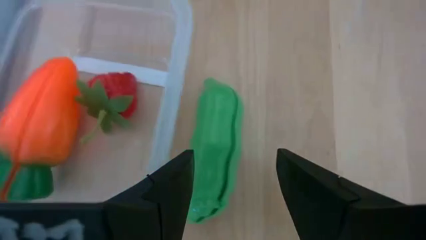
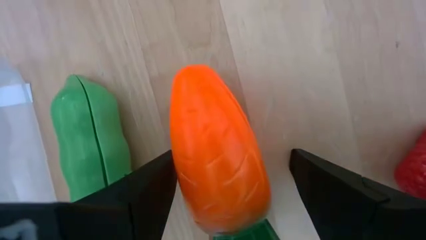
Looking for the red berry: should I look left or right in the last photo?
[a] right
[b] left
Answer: a
